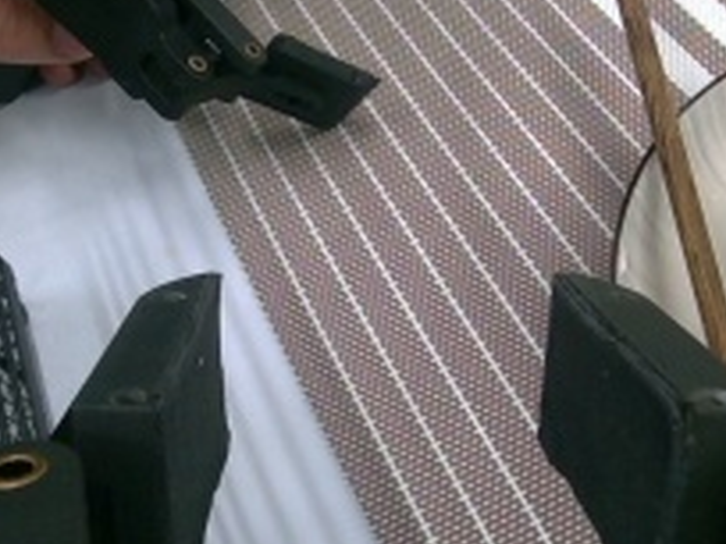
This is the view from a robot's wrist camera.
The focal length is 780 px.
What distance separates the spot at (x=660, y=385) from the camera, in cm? Approx. 7.6 centimeters.
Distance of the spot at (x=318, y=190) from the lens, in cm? Approx. 25.4 centimeters.
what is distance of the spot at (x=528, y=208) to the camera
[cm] Approx. 24.2 centimeters.
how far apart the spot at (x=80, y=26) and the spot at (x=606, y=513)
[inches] Approx. 7.6 inches.
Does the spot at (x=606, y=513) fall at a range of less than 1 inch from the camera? No.
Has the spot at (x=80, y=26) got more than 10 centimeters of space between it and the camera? Yes.
